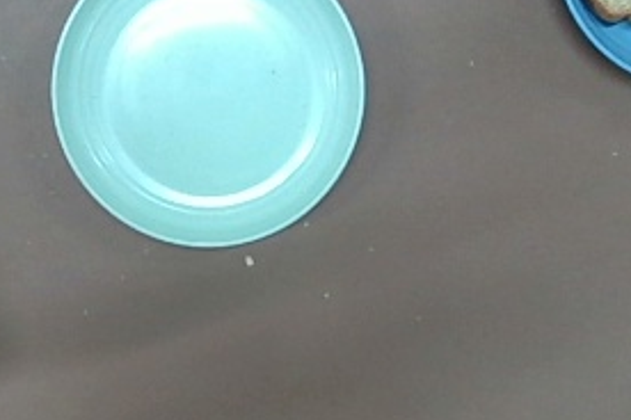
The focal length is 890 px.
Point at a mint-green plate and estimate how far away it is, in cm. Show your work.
Location: (206, 76)
Edge pixels: (53, 90), (364, 90)
Size in pixels = 364 - 53 = 311 px
Physical size: about 19.8 cm
Distance = focal length * physical size / size in pixels = 890 * 19.8 / 311 = 56.7 cm
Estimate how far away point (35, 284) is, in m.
0.601
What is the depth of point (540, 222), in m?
0.605
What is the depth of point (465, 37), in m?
0.585
